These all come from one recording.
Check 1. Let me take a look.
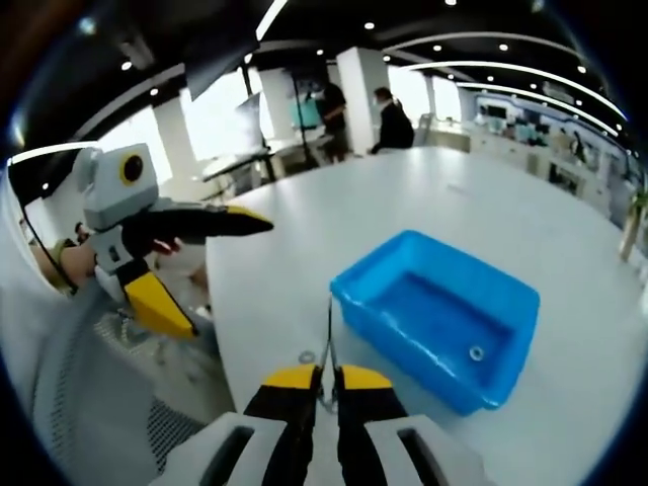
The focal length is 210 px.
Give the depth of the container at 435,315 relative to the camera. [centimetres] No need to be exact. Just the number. 19
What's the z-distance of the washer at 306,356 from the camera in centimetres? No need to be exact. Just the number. 19
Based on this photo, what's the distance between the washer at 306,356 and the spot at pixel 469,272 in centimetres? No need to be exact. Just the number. 18
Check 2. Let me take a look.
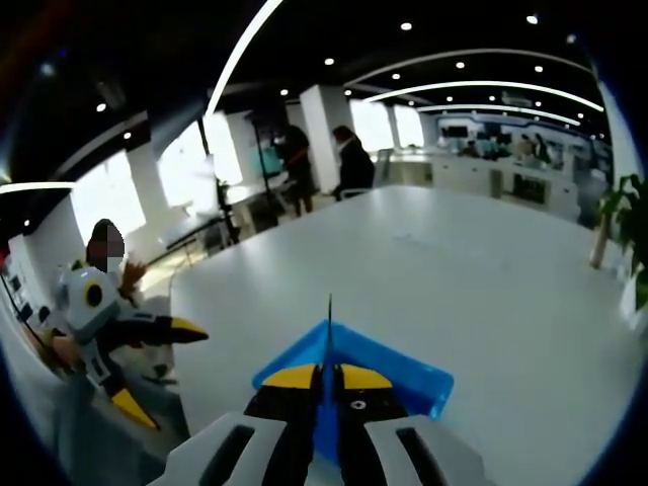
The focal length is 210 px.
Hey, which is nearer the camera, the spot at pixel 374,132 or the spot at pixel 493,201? spot at pixel 493,201
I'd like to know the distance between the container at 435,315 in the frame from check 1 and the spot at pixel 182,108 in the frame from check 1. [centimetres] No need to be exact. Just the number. 434
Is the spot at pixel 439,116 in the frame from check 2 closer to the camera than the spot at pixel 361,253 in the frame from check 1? Nope.
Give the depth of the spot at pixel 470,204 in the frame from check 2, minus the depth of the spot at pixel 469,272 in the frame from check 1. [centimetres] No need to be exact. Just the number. 51
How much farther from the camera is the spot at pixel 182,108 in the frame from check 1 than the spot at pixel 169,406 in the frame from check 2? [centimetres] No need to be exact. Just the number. 220
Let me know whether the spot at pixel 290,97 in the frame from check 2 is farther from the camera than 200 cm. Yep.
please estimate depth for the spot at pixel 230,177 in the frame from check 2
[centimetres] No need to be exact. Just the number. 351
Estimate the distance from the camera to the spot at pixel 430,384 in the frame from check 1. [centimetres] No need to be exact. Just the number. 13
